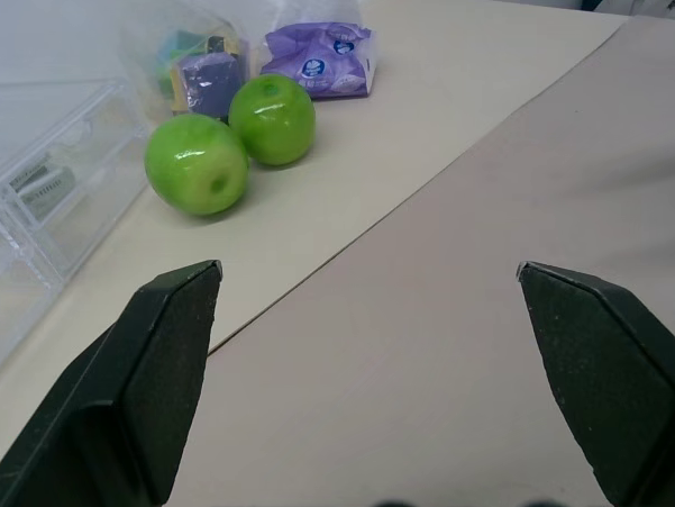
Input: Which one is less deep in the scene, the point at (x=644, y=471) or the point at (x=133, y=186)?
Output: The point at (x=644, y=471).
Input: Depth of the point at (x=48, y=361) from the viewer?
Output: 26.0 centimetres.
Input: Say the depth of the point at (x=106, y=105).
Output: 33.3 centimetres.
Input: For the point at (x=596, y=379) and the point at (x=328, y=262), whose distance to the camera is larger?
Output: The point at (x=328, y=262).
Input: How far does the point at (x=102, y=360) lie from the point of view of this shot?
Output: 6.3 centimetres.
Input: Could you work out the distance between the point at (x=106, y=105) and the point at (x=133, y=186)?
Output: 6.5 centimetres.
